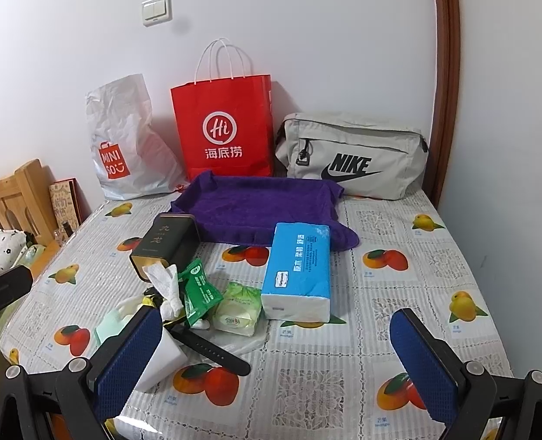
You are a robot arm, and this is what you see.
Is the point at <159, 405> more remote from the camera than the point at <351, 53>? Answer: No.
Could you check which is nearer to the camera, the point at <290, 75> or the point at <111, 428>? Answer: point at <111, 428>
dist the point at <351, 53> to the point at <159, 405> (cm)? Leave out the unit. Answer: 83.6
How far is the point at <401, 254> from where the picture was taken (cm)? Leave out the unit. Answer: 44.4
Which is farther out, the point at <280, 412> or the point at <109, 347>? Answer: point at <280, 412>
Can you estimate how far the point at <280, 412> is from the point at <290, 75> (cm)? Leave out the unit. Answer: 73.0
how far between the point at <111, 428> and the point at <109, 347>
In cm, please. Leave out the unit. Answer: 29.0
